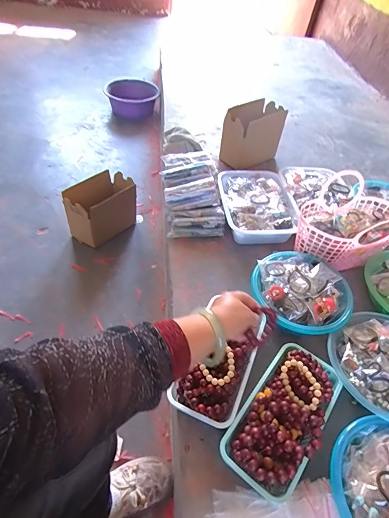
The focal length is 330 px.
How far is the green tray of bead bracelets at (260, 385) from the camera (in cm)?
58.5
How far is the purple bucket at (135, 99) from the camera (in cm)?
166.4
